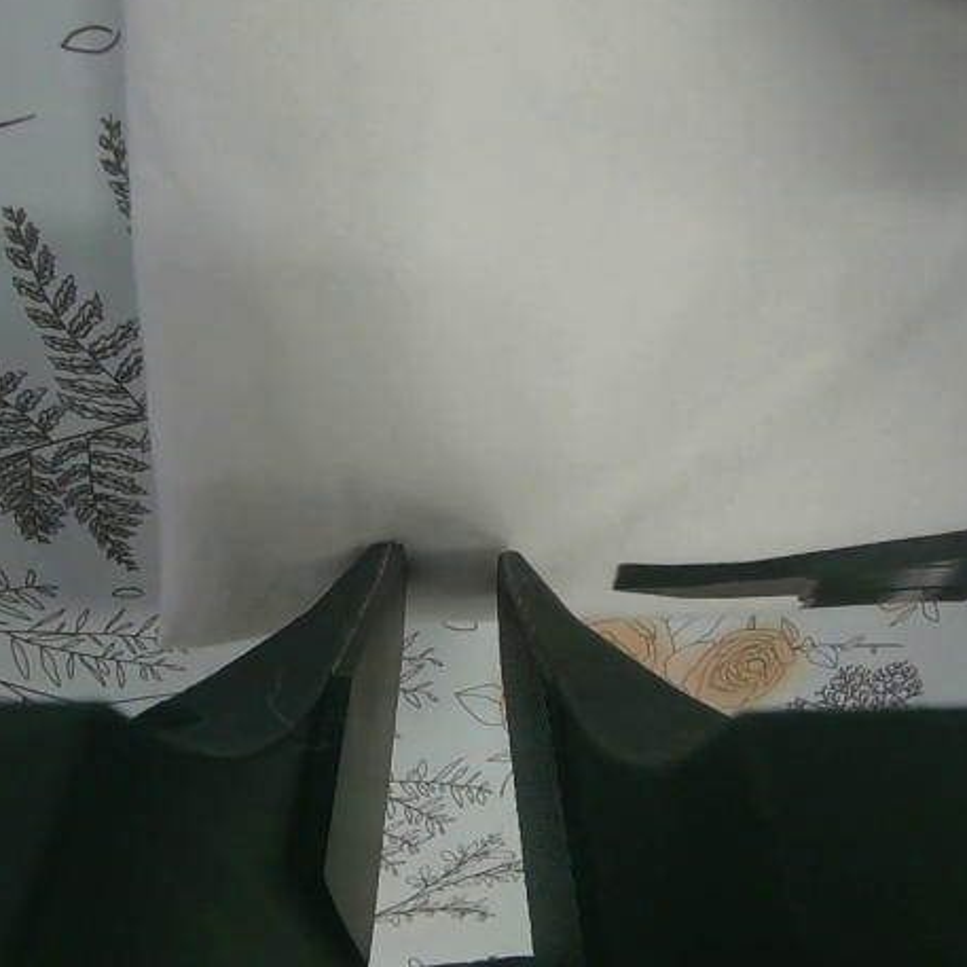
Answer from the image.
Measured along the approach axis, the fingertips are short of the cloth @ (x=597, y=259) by 0.022 m.
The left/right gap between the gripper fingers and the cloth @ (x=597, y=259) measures 0.023 m right.
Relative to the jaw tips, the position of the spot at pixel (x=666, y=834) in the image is lower.
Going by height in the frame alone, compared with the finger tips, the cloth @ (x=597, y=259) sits higher.
